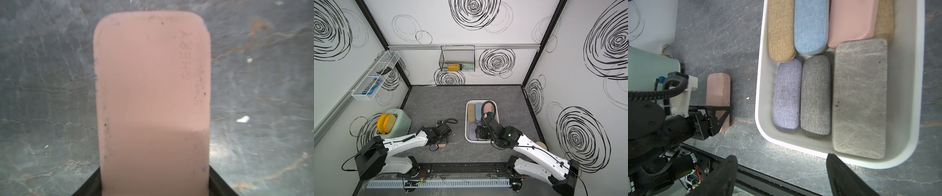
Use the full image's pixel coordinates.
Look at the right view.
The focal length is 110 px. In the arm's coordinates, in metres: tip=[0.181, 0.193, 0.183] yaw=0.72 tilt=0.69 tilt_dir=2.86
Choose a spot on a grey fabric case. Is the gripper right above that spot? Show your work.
Grey fabric case: at (815, 94)
Where the gripper would land: (811, 131)
Gap right in the picture ≈ 0.012 m
Gap up in the picture ≈ 0.068 m
Picture right, in the arm's axes = (cos(yaw), sin(yaw)) = (cos(0.72), sin(0.72)) = (0.752, 0.659)
Picture up, in the arm's axes = (-sin(yaw), cos(yaw)) = (-0.659, 0.752)
Move = gap right × picture right + gap up × picture up = 0.012 × (0.752, 0.659) + 0.068 × (-0.659, 0.752) = (-0.036, 0.059) m
Goal = tip + move = (0.181, 0.193) + (-0.036, 0.059) = (0.145, 0.252) m
Distance to move = √((-0.036)² + 0.059²) = 0.069 m
Lined up (within 0.02 m)? 0.069 ≥ 0.02, so no
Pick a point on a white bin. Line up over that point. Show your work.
White bin: at (759, 101)
Where the gripper would land: (811, 131)
Gap right in the picture ≈ -0.101 m
Gap up in the picture ≈ 0.056 m
Picture right, in the arm's axes = (cos(yaw), sin(yaw)) = (cos(0.72), sin(0.72)) = (0.752, 0.659)
Picture up, in the arm's axes = (-sin(yaw), cos(yaw)) = (-0.659, 0.752)
Move = gap right × picture right + gap up × picture up = -0.101 × (0.752, 0.659) + 0.056 × (-0.659, 0.752) = (-0.113, -0.024) m
Goal = tip + move = (0.181, 0.193) + (-0.113, -0.024) = (0.068, 0.169) m
Distance to move = √((-0.113)² + (-0.024)²) = 0.116 m
Lined up to begin with (within 0.02 m)? 0.116 ≥ 0.02, so no
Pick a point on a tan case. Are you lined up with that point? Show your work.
Tan case: at (781, 30)
Where the gripper would land: (811, 131)
Gap right in the picture ≈ -0.046 m
Gap up in the picture ≈ 0.190 m
Picture right, in the arm's axes = (cos(yaw), sin(yaw)) = (cos(0.72), sin(0.72)) = (0.752, 0.659)
Picture up, in the arm's axes = (-sin(yaw), cos(yaw)) = (-0.659, 0.752)
Move = gap right × picture right + gap up × picture up = -0.046 × (0.752, 0.659) + 0.190 × (-0.659, 0.752) = (-0.160, 0.113) m
Goal = tip + move = (0.181, 0.193) + (-0.160, 0.113) = (0.021, 0.306) m
Distance to move = √((-0.160)² + 0.113²) = 0.196 m
Lined up (within 0.02 m)? 0.196 ≥ 0.02, so no
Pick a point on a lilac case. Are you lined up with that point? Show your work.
Lilac case: at (787, 96)
Where the gripper would land: (811, 131)
Gap right in the picture ≈ -0.047 m
Gap up in the picture ≈ 0.068 m
Picture right, in the arm's axes = (cos(yaw), sin(yaw)) = (cos(0.72), sin(0.72)) = (0.752, 0.659)
Picture up, in the arm's axes = (-sin(yaw), cos(yaw)) = (-0.659, 0.752)
Move = gap right × picture right + gap up × picture up = -0.047 × (0.752, 0.659) + 0.068 × (-0.659, 0.752) = (-0.080, 0.020) m
Goal = tip + move = (0.181, 0.193) + (-0.080, 0.020) = (0.101, 0.213) m
Distance to move = √((-0.080)² + 0.020²) = 0.082 m
Lined up (within 0.02 m)? 0.082 ≥ 0.02, so no
